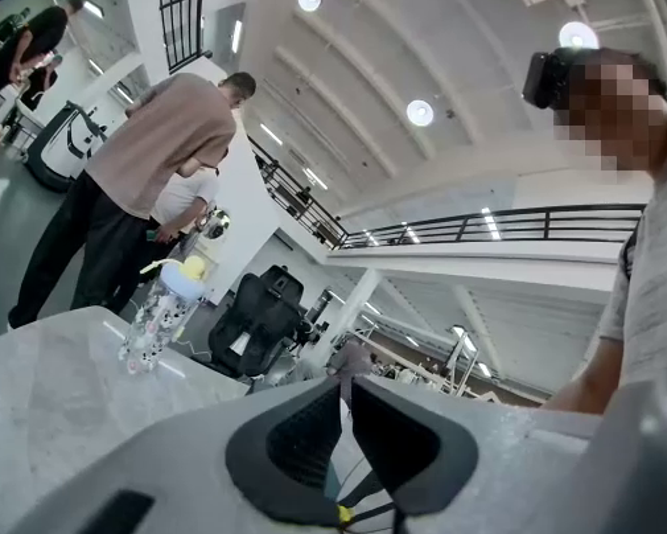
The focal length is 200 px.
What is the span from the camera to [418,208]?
4936 mm

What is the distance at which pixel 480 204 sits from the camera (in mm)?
3701

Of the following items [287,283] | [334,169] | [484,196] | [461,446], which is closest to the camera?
[461,446]

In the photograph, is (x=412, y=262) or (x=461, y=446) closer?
(x=461, y=446)

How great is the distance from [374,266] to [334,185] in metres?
4.369

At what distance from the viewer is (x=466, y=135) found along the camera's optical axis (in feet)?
11.775

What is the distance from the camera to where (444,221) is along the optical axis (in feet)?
11.375

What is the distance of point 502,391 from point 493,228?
4991 mm

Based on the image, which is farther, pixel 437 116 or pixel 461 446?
pixel 437 116

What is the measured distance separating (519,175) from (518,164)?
0.785 feet

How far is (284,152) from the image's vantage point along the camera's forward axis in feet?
21.614

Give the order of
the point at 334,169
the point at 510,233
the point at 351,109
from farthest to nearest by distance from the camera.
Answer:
the point at 334,169 > the point at 351,109 > the point at 510,233

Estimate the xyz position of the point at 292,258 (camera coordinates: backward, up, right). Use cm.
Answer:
(-595.4, 26.5, -123.8)

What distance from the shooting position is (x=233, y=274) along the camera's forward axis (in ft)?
11.981

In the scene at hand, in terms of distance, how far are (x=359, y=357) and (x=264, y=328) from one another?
1103 mm

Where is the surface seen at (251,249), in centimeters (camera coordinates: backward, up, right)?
(-377.1, 35.8, -160.6)

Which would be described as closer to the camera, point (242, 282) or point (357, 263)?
point (242, 282)

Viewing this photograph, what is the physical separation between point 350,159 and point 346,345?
6102mm

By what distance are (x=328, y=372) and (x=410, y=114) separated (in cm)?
457.8

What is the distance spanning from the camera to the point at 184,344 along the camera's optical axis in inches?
70.13

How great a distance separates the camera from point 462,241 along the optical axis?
283.7 cm

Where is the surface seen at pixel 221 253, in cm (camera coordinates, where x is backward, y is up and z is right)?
(-344.2, 27.1, -207.7)

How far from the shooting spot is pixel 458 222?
3.237 m
